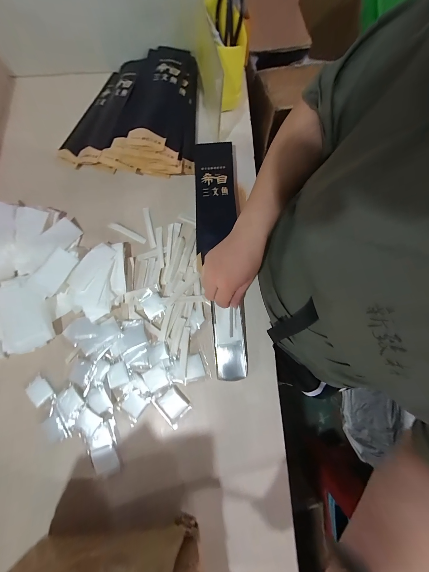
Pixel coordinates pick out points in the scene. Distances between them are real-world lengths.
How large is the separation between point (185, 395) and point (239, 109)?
2.032 feet

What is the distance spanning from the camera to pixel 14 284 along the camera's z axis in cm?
39.2

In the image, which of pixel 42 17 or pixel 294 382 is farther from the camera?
pixel 42 17

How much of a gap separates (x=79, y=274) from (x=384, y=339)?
18.02 inches

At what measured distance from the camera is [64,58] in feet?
1.847

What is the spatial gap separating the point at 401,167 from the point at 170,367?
40.1 centimetres

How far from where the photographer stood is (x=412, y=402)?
0.201m

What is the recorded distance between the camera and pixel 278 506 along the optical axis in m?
0.352

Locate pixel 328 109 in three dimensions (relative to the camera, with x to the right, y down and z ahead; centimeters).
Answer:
(14.0, -21.8, 27.3)

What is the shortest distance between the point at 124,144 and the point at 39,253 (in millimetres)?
267

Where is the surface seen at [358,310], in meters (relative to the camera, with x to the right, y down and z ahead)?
(0.144, 0.025, 0.222)

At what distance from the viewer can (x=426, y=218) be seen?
17.7 centimetres

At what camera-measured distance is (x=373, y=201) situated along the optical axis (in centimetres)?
20.0

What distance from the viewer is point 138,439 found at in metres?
0.381

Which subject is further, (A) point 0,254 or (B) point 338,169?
(A) point 0,254

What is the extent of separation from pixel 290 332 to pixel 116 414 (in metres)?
0.331

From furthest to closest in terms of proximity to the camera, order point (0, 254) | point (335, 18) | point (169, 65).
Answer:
point (335, 18) > point (169, 65) > point (0, 254)

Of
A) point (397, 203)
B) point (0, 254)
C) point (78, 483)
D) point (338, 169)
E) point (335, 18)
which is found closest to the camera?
point (397, 203)

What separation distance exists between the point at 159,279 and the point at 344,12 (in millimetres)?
1611

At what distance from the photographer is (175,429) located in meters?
0.384

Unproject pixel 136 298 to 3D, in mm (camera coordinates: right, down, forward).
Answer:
(-150, 24, 426)

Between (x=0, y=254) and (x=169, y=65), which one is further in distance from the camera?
(x=169, y=65)

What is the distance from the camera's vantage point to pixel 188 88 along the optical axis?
0.480m
